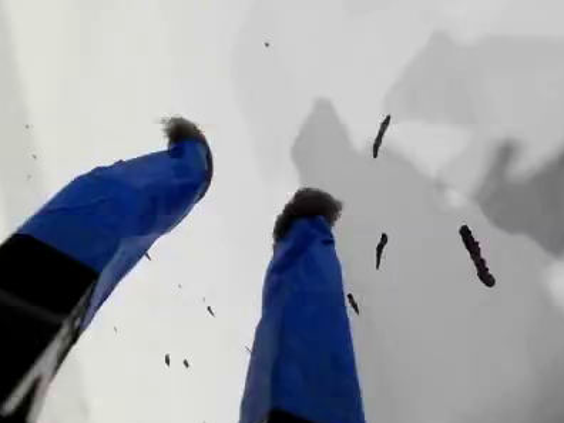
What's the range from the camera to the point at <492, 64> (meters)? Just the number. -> 0.143
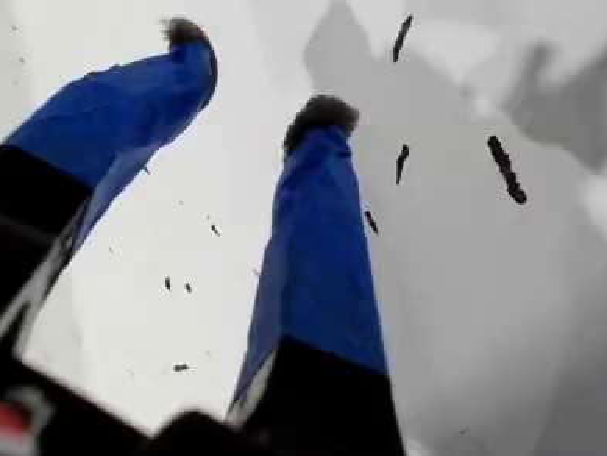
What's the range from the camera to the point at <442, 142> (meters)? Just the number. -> 0.155
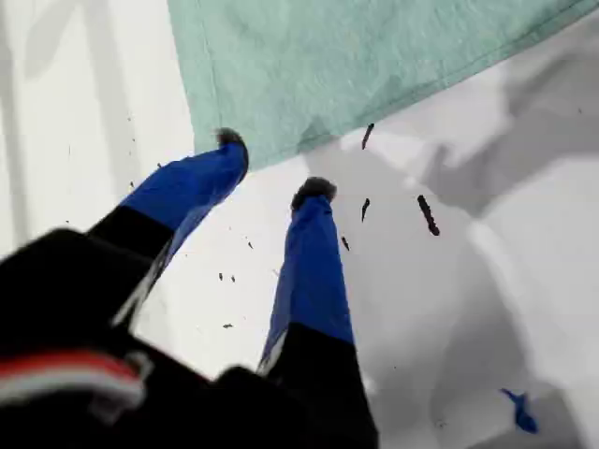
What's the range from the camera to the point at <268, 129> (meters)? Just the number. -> 0.196
